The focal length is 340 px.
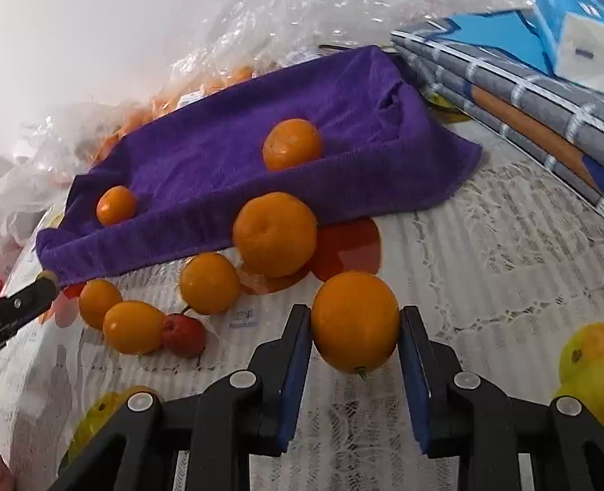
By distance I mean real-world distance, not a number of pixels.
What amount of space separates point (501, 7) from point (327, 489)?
1.651 ft

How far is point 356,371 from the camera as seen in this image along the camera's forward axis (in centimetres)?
10.3

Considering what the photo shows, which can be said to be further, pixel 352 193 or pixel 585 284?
pixel 352 193

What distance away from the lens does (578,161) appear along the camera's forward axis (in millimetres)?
128

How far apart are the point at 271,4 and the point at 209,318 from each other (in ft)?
1.348

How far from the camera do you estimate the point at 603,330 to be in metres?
0.097

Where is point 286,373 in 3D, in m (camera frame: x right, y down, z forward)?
(-0.004, 0.032, 0.080)

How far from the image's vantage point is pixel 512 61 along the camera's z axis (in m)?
0.188

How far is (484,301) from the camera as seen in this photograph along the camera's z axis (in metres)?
0.132

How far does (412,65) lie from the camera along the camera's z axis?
0.264m

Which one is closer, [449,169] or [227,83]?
[449,169]

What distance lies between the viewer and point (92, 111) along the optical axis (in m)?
0.403

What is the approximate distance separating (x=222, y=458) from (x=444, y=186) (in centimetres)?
17.0

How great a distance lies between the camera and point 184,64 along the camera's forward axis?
44.4 centimetres

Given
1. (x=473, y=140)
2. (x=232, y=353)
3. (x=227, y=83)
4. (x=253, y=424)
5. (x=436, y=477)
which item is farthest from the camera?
(x=227, y=83)

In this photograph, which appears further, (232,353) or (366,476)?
(232,353)

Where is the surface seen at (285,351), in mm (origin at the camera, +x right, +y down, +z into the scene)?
(-5, 28, 89)

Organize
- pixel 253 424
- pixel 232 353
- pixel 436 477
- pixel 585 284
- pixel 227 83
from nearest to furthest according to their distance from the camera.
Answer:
pixel 253 424
pixel 436 477
pixel 585 284
pixel 232 353
pixel 227 83

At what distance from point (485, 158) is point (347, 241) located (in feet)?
0.340

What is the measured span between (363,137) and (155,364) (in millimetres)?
207

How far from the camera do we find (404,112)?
19.5 cm

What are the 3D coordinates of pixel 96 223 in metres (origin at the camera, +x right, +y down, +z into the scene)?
(-0.214, -0.020, 0.307)

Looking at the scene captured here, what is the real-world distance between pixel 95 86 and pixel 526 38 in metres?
0.651
